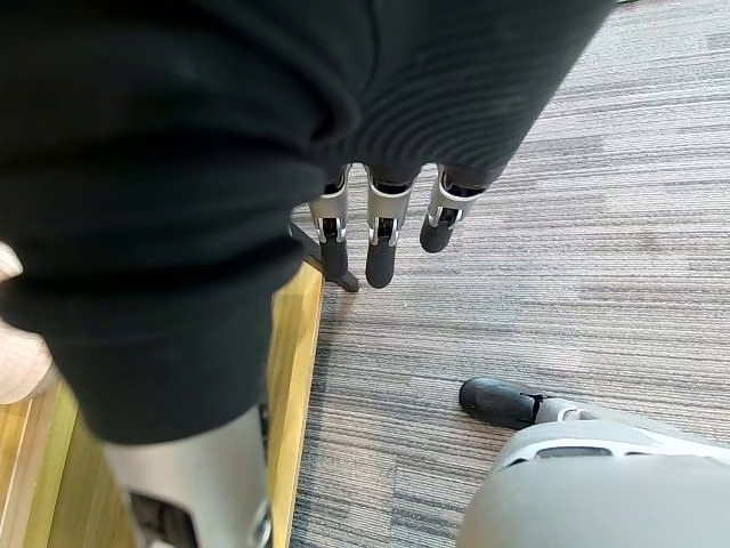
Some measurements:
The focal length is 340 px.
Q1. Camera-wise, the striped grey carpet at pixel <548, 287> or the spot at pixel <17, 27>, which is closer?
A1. The spot at pixel <17, 27> is closer.

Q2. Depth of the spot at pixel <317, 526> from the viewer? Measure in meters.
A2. The spot at pixel <317, 526> sits about 0.560 m away.

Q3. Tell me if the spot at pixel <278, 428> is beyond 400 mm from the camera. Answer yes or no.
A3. Yes.

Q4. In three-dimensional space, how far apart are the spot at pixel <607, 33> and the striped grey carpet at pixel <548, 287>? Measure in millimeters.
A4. My estimate is 463 mm.

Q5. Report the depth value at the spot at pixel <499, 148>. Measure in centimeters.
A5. Its depth is about 8.6 cm.

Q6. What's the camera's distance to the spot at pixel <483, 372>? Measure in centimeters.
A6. Approximately 53.2 cm.

